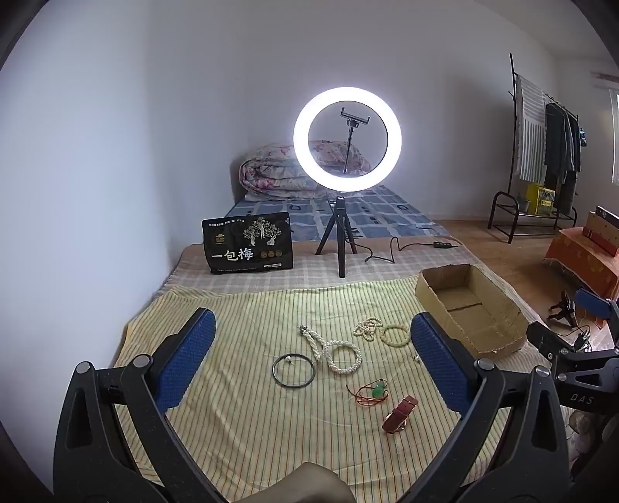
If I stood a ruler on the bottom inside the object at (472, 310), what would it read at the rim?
56mm
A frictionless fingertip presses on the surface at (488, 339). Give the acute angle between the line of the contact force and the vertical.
3 deg
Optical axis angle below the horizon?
26 deg
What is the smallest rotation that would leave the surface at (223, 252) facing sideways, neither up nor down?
18 deg
